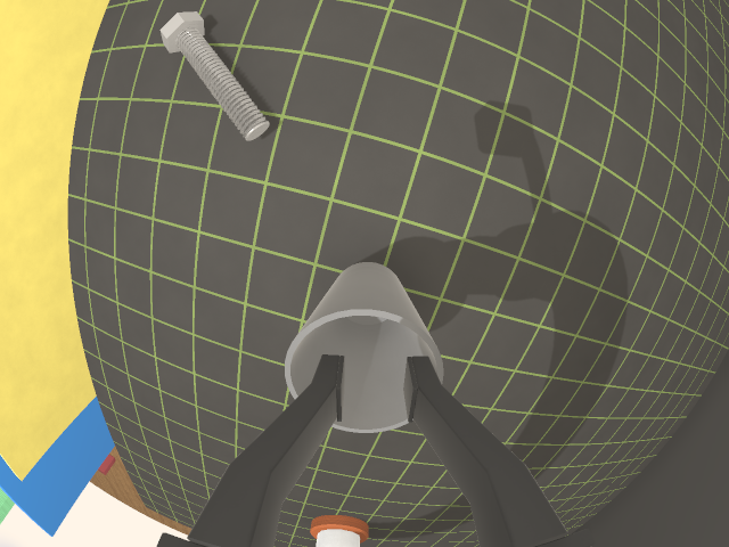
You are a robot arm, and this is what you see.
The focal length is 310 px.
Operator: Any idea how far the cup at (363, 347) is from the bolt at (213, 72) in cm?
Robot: That's roughly 22.0 cm.
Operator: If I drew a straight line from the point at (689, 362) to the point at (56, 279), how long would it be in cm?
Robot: Roughly 120.1 cm.
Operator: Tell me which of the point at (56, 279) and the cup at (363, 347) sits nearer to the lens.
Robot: The cup at (363, 347) is closer.
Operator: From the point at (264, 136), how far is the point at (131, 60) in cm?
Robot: It's about 16.2 cm.
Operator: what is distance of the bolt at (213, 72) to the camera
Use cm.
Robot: It's 16.2 cm away.
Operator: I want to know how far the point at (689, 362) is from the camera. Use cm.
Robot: It's roughly 26.3 cm from the lens.
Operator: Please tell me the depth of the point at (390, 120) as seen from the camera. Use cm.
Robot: Estimated at 19.4 cm.
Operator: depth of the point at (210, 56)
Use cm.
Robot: The depth is 15.8 cm.
